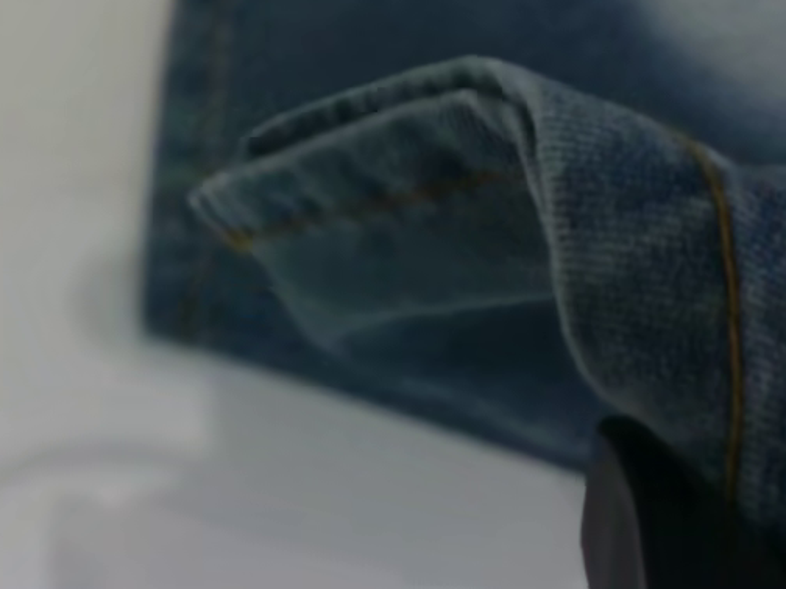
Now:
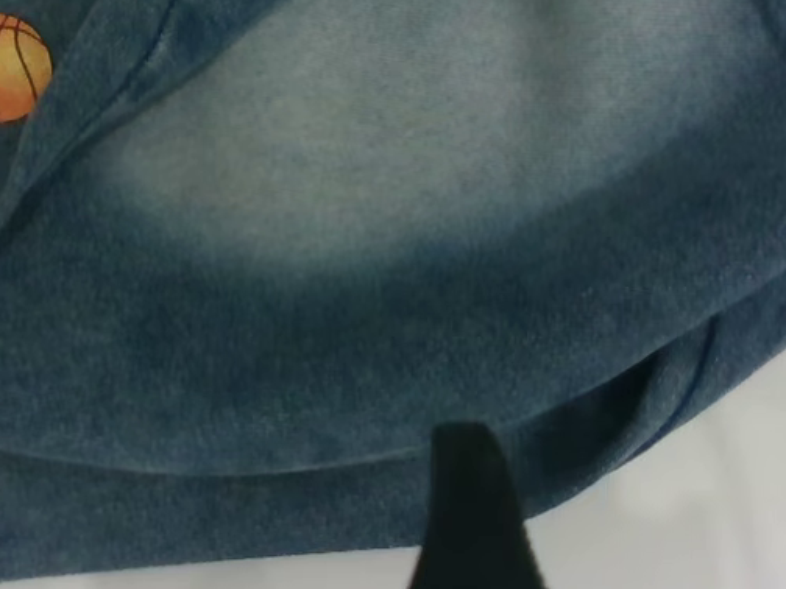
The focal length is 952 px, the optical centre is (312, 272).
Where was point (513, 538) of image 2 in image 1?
on the gripper
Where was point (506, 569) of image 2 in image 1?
on the gripper
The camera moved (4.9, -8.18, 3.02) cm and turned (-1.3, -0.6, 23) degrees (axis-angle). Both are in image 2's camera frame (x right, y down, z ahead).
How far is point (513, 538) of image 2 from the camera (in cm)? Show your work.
In image 1: it moves with the camera, so can't triangulate
Estimated depth ≈ 9.7 cm
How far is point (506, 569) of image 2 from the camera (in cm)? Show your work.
In image 1: it moves with the camera, so can't triangulate
Estimated depth ≈ 9.1 cm
